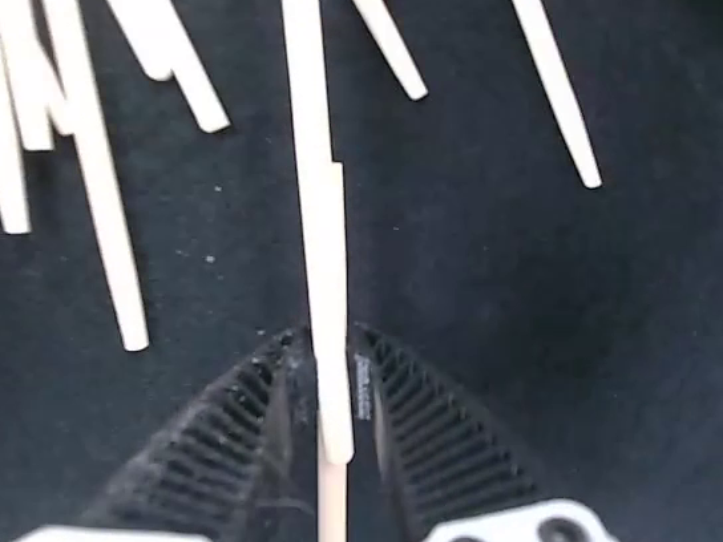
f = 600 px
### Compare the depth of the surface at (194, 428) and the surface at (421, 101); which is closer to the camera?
the surface at (194, 428)

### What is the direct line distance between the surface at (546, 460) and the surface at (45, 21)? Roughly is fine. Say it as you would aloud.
seventeen centimetres

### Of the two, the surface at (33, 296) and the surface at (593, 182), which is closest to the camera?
the surface at (33, 296)

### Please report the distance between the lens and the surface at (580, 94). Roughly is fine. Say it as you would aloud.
sixteen centimetres

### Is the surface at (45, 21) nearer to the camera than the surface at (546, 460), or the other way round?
the surface at (45, 21)

